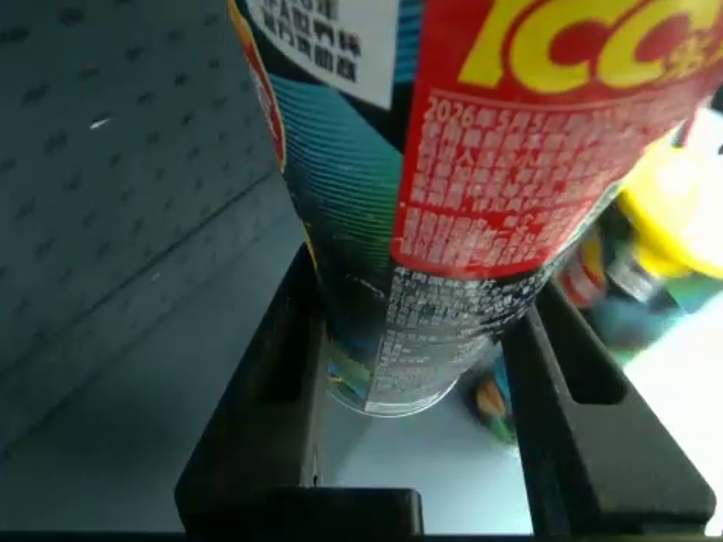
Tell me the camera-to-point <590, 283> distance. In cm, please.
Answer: approx. 21.1 centimetres
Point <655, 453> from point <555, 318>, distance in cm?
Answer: approx. 3.0 centimetres
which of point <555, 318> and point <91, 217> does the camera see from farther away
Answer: point <91, 217>
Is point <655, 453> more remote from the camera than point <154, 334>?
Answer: no
